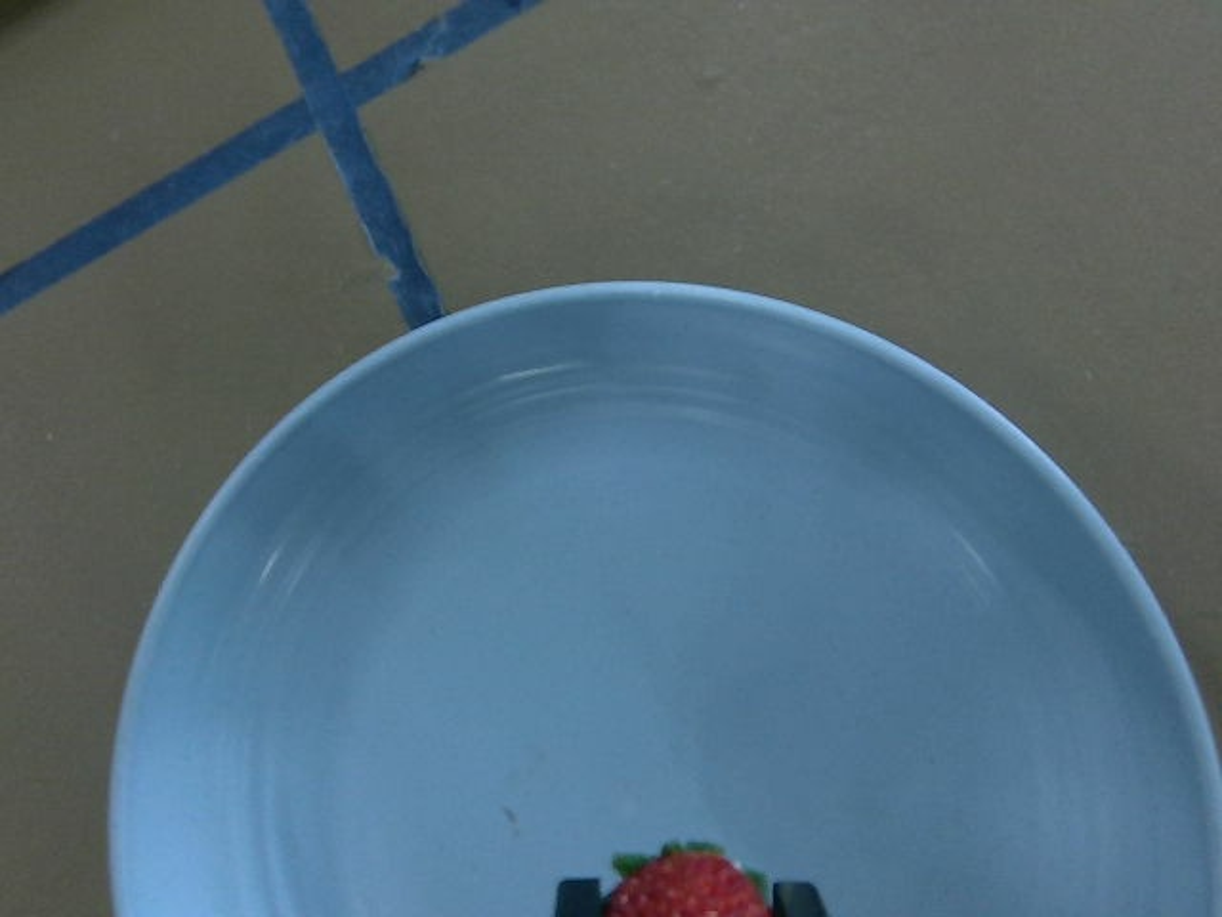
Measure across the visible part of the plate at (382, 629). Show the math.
Real size ≈ 18.2 cm
Edges: (155, 599), (1156, 599)
Apparent size = 1156 - 155 = 1001 px
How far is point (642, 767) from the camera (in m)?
0.18
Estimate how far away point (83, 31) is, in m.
0.22
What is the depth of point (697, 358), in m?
0.17
